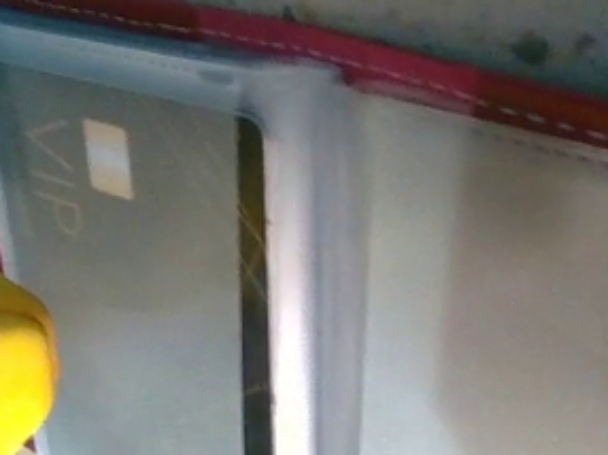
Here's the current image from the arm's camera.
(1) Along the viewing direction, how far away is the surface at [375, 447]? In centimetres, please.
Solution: About 11.7 centimetres
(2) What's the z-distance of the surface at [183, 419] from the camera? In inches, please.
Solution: About 5.1 inches
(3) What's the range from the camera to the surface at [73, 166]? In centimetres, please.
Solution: About 12.1 centimetres
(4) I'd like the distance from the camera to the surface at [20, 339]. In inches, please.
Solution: About 4.5 inches
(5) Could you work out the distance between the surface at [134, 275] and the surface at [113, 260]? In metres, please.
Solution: About 0.005 metres
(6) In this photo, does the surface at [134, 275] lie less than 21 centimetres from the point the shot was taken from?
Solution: Yes
